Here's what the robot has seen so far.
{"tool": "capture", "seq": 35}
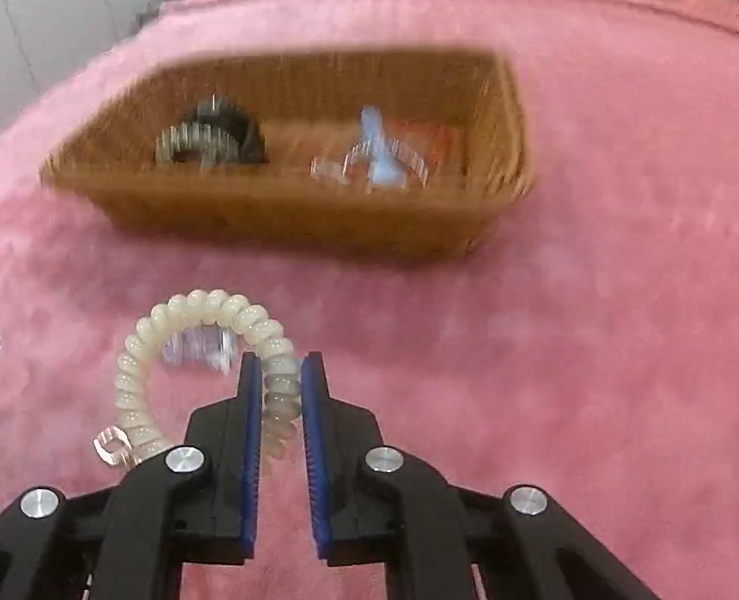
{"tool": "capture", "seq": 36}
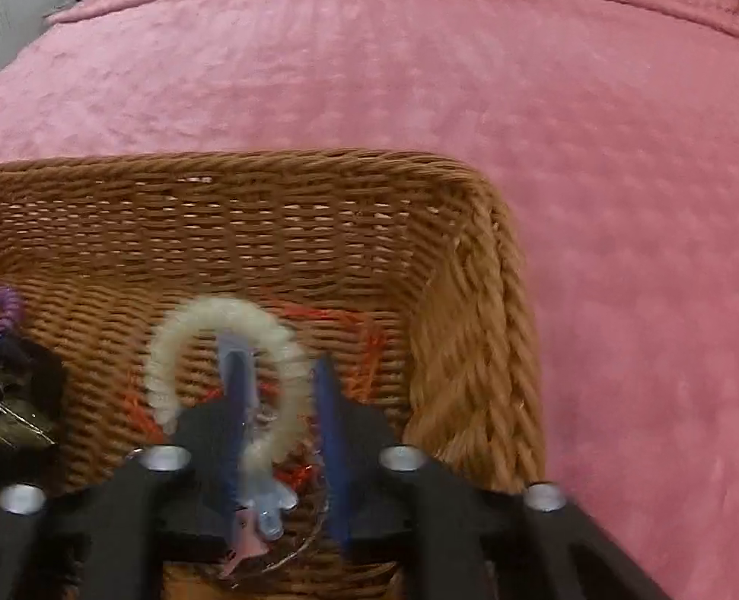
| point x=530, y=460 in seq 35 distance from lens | 168 millimeters |
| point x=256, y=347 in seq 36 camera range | 138 millimeters |
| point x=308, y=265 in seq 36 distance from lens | 198 millimeters |
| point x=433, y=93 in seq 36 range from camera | 338 millimeters |
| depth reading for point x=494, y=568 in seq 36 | 74 millimeters |
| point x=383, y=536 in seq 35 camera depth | 71 millimeters |
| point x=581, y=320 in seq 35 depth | 211 millimeters |
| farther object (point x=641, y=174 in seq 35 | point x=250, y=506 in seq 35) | point x=641, y=174 in seq 35 |
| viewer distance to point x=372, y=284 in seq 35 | 235 millimeters |
